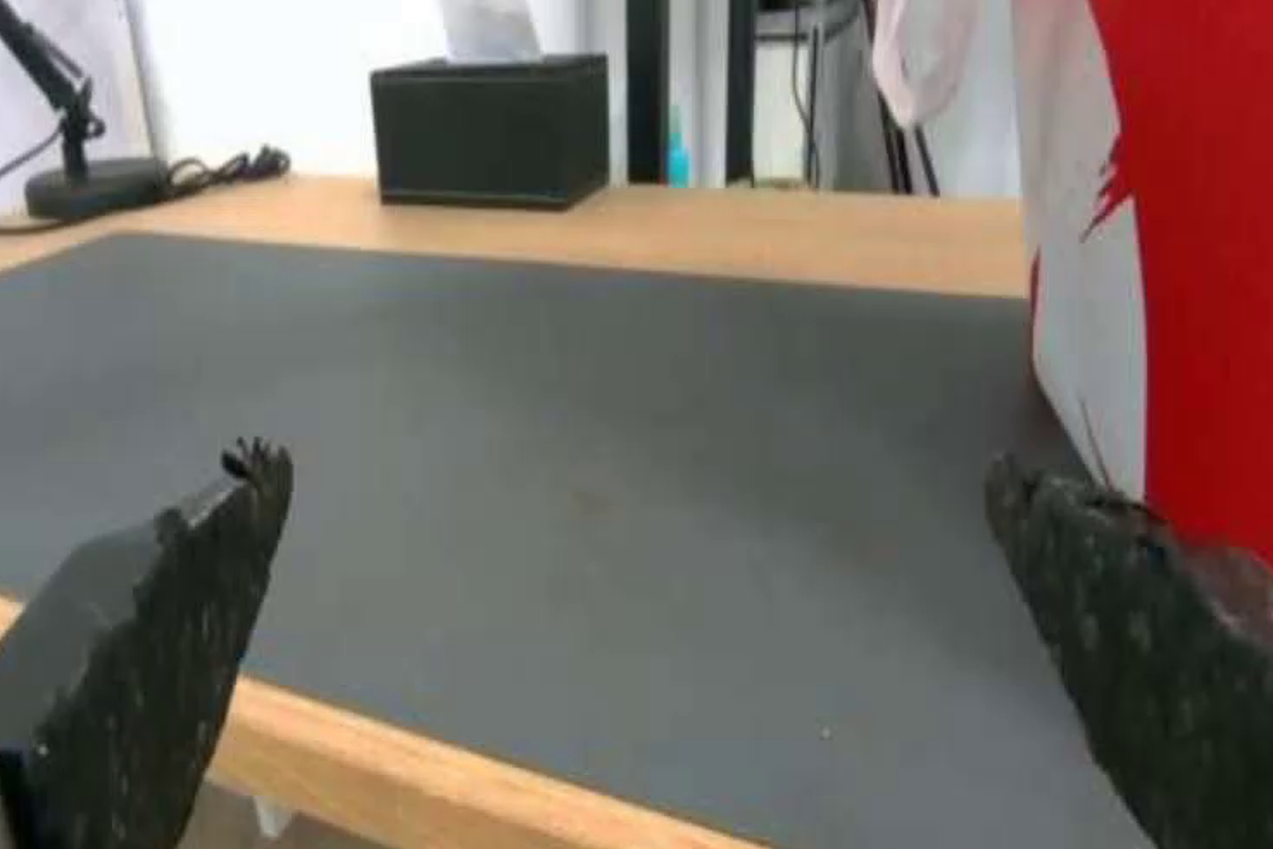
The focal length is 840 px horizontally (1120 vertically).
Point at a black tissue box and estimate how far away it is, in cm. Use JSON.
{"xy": [490, 128], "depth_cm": 77.0}
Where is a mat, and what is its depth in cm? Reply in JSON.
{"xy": [516, 428], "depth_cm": 42.8}
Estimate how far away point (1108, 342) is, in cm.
25.7
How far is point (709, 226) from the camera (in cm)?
71.1
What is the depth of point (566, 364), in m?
0.485
